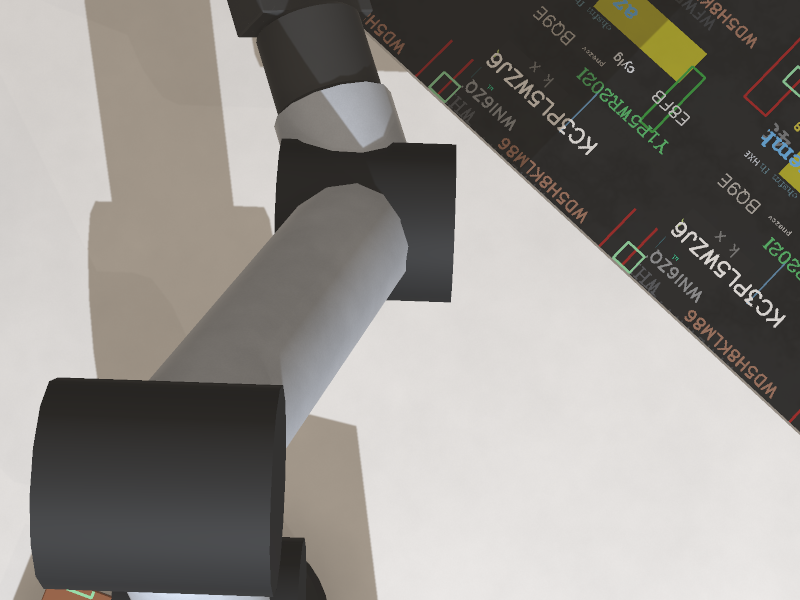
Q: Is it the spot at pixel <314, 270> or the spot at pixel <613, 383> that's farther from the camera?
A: the spot at pixel <613, 383>
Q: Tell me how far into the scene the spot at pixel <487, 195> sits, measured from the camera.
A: about 124.9 centimetres
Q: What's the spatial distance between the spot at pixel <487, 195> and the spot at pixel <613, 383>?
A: about 14.8 centimetres
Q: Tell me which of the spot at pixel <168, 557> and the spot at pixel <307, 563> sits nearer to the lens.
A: the spot at pixel <168, 557>
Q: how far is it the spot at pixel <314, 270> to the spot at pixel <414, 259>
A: about 10.8 centimetres
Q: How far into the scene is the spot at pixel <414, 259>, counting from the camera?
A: about 103.7 centimetres
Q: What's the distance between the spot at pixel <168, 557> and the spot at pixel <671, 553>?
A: about 50.5 centimetres
